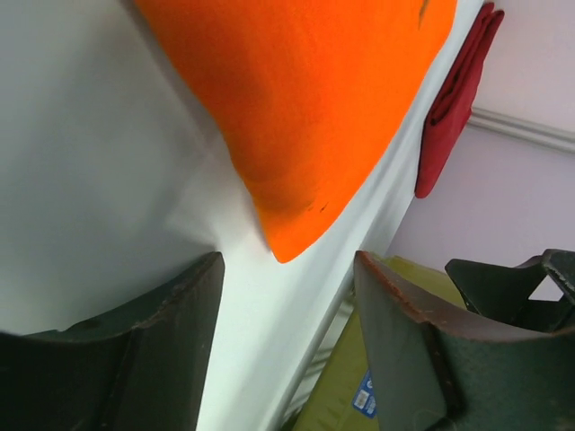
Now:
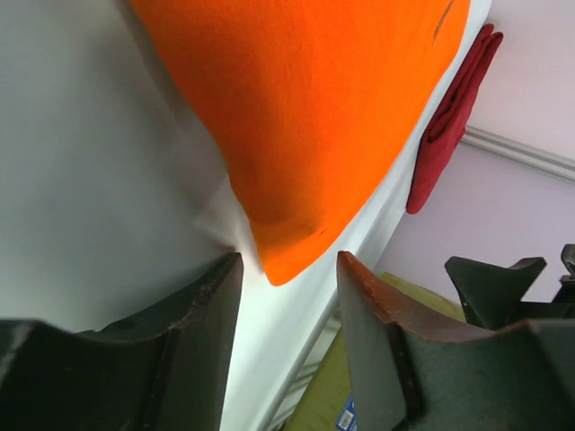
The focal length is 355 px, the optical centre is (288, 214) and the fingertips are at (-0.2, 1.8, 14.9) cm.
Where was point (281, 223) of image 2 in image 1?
[281, 199]
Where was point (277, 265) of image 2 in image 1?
[282, 242]
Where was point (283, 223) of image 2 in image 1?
[283, 199]
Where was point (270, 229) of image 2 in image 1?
[272, 205]
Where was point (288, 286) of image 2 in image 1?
[295, 264]
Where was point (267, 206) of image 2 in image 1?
[266, 182]
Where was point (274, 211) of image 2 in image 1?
[273, 188]
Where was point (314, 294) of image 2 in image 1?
[323, 277]
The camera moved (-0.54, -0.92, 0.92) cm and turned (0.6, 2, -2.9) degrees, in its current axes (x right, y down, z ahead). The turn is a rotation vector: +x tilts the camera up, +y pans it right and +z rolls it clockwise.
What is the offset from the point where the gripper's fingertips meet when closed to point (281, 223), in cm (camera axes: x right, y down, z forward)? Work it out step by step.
Match in image 1: (281, 199)
Lens distortion: small
With the camera's turn undone = (281, 199) rotated by (-0.6, -2, 2.9) degrees = (269, 202)
Disparity in y = 202 - 223 = -21 px
Pixels from centre = 202 - 214 = -12 px
Depth = (focal length · move down - pixels from centre · move ahead) / disparity = (355 · (-0.92) - (-12) · 0.92) / (-21) = (-326.6 - (-11.04)) / (-21) = -315.56 / (-21) = 15.0 cm
Right of the camera = (x - centre x) · depth / focal length = (281 - 288) · 15.0 / 355 = -0.3 cm
Down from the camera = (y - centre y) · depth / focal length = (223 - 214) · 15.0 / 355 = 0.4 cm
From the fingertips = (right, down, depth) - fingertips = (-0.3, 0.4, 15.0) - (-0.2, 1.8, 14.9) = (-0.1, -1.4, 0.1) cm
Would the fingertips close on that exact spot? maybe
